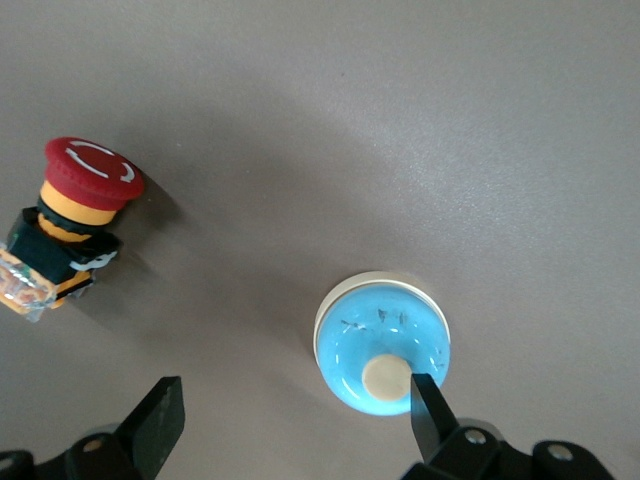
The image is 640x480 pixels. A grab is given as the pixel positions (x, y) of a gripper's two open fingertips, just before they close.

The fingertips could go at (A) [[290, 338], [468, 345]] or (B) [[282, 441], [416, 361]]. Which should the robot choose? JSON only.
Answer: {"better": "A", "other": "slips"}

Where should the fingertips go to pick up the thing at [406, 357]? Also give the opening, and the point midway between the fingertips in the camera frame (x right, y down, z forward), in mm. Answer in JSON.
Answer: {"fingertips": [[294, 347], [464, 314]], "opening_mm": 80, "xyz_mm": [26, 41, 179]}

